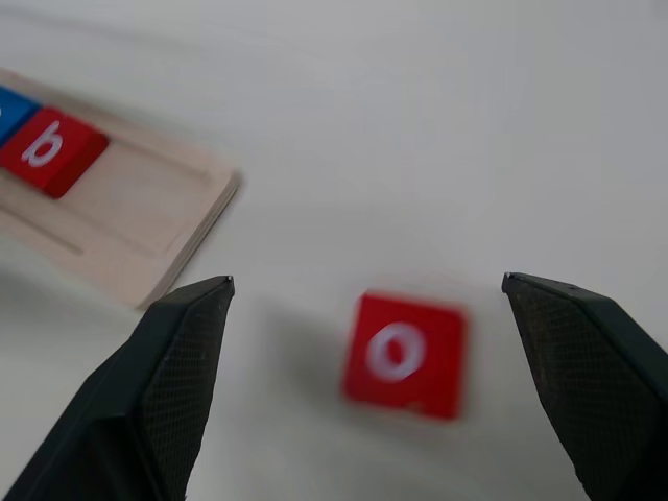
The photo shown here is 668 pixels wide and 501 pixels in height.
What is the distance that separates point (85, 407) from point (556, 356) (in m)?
0.081

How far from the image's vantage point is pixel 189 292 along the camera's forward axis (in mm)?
85

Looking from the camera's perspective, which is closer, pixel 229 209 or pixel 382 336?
pixel 382 336

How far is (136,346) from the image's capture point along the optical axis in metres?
0.066

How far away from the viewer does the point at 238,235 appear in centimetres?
13.9

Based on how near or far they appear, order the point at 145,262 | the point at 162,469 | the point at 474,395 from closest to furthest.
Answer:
the point at 162,469 → the point at 474,395 → the point at 145,262

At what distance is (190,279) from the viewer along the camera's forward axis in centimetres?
13.6

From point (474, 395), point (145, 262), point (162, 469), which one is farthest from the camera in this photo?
point (145, 262)

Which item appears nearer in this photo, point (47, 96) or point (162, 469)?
point (162, 469)

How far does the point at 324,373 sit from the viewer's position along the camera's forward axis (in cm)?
10.4

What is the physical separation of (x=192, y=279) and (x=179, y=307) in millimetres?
63

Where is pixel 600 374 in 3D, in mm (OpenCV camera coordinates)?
(44, 20, 67)

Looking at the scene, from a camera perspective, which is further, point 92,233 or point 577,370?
point 92,233

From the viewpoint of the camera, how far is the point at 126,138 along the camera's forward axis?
0.527 ft

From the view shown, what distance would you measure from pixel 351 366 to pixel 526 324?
1.66 inches

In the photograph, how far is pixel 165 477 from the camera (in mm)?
64

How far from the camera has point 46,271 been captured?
0.142 meters

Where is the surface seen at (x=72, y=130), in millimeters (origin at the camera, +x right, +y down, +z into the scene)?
(-99, -46, 158)

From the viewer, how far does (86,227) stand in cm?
14.6

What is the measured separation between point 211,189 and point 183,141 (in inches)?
1.08

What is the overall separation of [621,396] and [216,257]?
0.370 feet

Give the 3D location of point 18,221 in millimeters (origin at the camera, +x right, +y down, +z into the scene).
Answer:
(-115, -11, 151)
